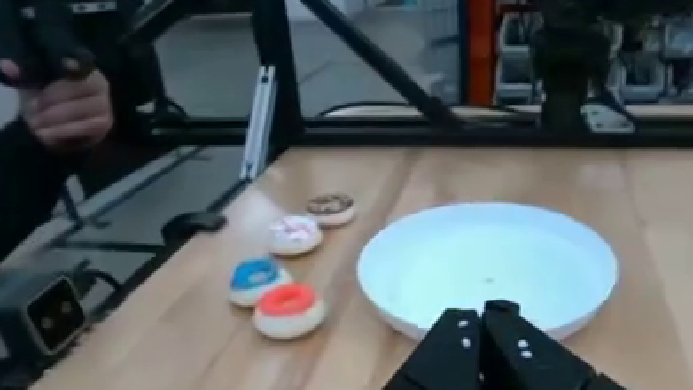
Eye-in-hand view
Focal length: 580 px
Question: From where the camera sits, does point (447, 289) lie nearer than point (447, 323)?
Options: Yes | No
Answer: No

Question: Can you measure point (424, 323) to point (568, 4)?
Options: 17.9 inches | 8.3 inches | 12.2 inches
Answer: 12.2 inches

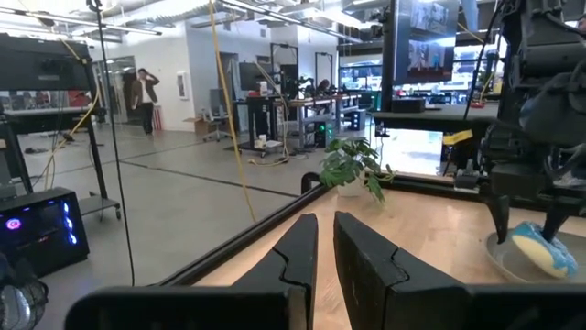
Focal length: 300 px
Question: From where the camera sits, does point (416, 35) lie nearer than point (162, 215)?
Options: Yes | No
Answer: Yes

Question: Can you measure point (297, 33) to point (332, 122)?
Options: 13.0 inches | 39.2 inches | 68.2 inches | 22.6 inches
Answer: 68.2 inches

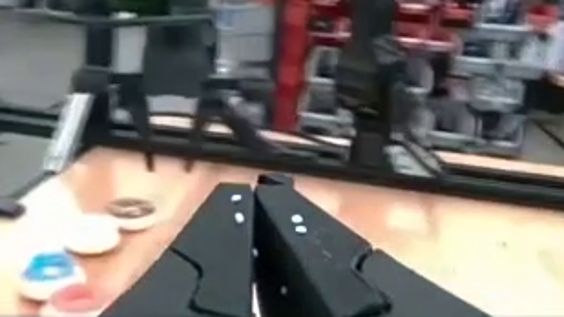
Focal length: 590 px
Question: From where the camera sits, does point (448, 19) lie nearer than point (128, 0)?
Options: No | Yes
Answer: No

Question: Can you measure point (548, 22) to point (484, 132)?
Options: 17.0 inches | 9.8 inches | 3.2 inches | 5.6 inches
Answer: 17.0 inches

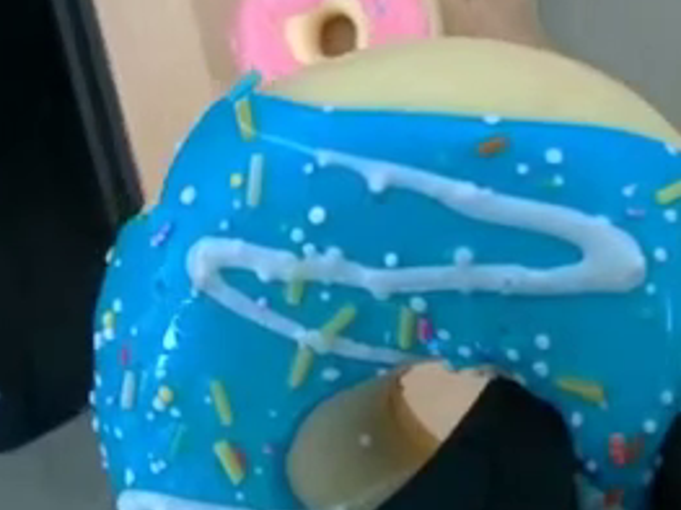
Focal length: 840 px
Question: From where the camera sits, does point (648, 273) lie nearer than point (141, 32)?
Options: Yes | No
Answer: Yes

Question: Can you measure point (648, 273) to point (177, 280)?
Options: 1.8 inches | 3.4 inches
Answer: 1.8 inches

